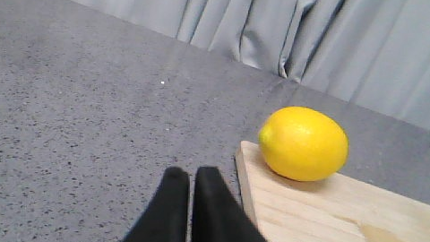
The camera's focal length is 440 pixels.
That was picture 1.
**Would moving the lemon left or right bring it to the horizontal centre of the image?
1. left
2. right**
1. left

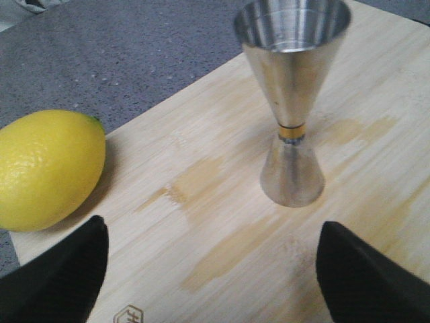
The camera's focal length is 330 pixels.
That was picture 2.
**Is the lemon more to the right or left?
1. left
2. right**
1. left

